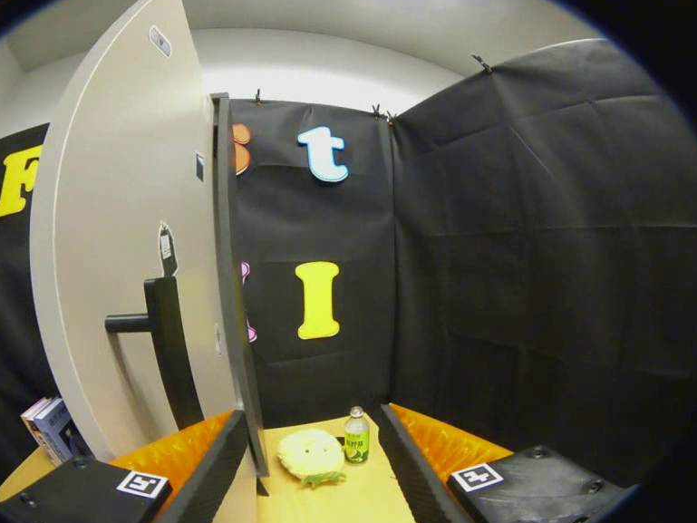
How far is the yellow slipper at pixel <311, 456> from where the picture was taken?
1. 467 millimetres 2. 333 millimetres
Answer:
1. 467 millimetres
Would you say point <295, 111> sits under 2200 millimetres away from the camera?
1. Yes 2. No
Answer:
1. Yes
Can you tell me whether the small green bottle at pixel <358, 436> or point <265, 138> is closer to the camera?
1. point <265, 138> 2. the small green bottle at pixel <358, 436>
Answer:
2. the small green bottle at pixel <358, 436>
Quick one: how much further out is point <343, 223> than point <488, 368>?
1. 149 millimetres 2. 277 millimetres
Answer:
2. 277 millimetres
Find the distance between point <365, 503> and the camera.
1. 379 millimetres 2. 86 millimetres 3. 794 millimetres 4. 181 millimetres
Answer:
1. 379 millimetres
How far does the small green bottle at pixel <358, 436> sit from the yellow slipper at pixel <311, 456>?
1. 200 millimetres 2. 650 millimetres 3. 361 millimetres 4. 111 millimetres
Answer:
4. 111 millimetres
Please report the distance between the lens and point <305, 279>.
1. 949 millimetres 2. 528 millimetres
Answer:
1. 949 millimetres
